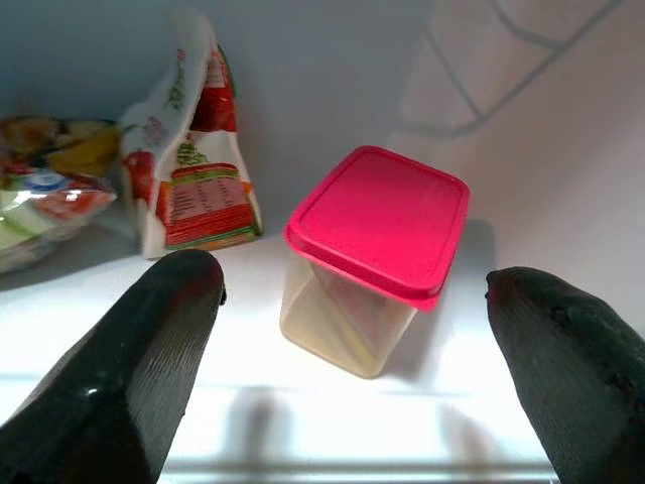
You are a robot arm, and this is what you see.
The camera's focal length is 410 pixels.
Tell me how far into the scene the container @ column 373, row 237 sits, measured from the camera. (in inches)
6.1 in
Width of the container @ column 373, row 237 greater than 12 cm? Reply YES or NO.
NO
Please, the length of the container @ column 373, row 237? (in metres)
0.104 m
